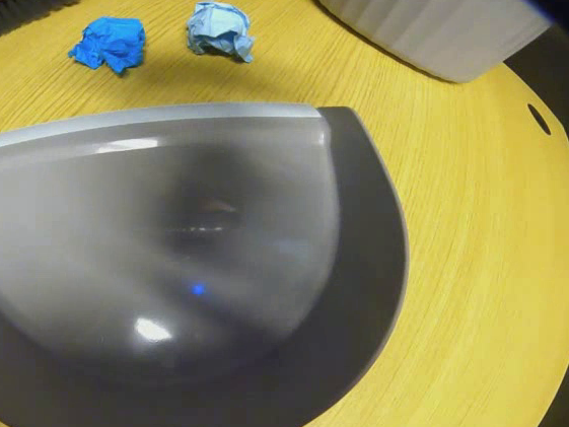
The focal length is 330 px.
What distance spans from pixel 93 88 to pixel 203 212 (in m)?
0.110

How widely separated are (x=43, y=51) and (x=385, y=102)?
24.1 cm

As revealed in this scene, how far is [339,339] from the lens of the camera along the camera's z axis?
0.125m

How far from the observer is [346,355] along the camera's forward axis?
116mm

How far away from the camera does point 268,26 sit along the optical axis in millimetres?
213

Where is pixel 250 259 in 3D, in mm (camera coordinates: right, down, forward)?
(-15, 23, 144)

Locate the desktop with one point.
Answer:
(469,293)

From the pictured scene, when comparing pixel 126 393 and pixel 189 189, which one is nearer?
pixel 126 393

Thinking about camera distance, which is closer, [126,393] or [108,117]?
[126,393]

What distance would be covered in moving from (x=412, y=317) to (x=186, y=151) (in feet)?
0.529

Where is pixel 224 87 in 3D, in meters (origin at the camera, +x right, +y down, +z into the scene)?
(-0.029, -0.085, 0.179)

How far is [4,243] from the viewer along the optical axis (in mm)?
107

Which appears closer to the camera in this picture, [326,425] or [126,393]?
[126,393]

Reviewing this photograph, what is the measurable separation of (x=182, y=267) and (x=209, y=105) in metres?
0.093

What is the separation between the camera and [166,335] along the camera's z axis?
4.81 inches

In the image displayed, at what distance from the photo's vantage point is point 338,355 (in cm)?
11.8

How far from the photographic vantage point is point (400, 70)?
0.245 meters

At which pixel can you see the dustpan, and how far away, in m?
(160, 244), 0.133 m

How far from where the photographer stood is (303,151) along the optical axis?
0.553 ft
